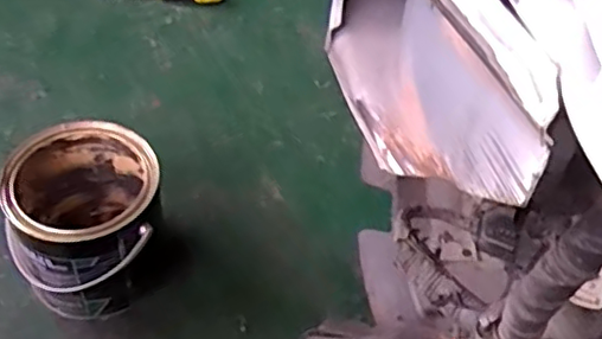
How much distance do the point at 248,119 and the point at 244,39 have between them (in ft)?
0.555

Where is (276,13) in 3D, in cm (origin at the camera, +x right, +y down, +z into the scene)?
(-4.0, -25.8, 119.9)

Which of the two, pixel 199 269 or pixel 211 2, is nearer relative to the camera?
pixel 199 269

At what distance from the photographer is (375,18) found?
49.0 cm

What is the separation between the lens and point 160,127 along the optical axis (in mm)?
1005

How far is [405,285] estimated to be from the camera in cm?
69.3

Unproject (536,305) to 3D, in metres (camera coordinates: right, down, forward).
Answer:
(0.128, 0.074, 0.391)

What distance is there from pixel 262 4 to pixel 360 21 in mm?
736

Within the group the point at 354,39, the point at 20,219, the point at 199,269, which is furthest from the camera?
the point at 199,269

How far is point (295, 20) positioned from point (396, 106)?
0.787 metres

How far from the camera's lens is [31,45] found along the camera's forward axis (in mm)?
1076

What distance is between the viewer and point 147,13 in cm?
117.5

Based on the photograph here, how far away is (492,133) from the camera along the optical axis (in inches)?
13.82

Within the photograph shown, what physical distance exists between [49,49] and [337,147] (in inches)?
17.86

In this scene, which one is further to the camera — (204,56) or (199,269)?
(204,56)

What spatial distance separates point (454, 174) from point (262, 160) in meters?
0.605

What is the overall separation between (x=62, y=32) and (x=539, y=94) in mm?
923

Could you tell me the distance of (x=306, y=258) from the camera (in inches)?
39.31

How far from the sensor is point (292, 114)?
3.542 ft

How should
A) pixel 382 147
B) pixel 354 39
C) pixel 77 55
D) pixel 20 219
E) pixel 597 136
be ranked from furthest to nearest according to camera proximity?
1. pixel 77 55
2. pixel 20 219
3. pixel 354 39
4. pixel 382 147
5. pixel 597 136

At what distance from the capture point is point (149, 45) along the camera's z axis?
110.6cm

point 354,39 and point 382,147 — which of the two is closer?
point 382,147

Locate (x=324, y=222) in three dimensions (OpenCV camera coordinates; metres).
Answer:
(0.032, 0.073, 1.003)
